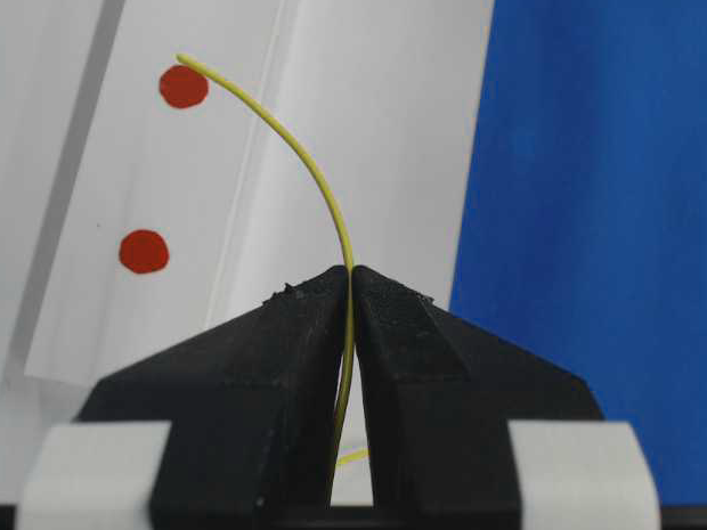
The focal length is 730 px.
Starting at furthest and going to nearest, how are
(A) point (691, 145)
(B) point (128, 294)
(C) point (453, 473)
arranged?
(A) point (691, 145) → (B) point (128, 294) → (C) point (453, 473)

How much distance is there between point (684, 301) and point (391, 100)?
0.143 metres

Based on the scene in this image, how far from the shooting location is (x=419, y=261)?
0.280m

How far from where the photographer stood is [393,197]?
0.282 metres

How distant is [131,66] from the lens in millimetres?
255

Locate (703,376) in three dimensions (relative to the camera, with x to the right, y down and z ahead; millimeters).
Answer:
(139, 44, 290)

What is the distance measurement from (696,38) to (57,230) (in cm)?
27.4

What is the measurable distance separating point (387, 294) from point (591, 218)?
19.4 cm

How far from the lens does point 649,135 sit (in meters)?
0.303

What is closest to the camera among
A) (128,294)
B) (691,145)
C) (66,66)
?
(128,294)

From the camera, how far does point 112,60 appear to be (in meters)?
0.254

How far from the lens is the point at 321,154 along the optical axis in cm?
28.0

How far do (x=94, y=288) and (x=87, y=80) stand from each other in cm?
8.3

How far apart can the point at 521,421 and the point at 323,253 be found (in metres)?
0.206

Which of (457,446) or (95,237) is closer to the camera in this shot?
(457,446)

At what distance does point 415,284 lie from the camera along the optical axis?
0.278 metres

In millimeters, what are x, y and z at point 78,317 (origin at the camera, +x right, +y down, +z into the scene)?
(-92, 18, 241)

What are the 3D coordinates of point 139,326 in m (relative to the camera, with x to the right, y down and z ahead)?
(-0.072, 0.021, 0.243)

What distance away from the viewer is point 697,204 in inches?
11.81

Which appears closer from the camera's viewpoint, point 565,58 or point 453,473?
point 453,473

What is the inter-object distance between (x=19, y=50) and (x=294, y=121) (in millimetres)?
107

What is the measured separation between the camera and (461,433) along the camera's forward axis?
7.0 cm

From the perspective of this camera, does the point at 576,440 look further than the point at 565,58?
No
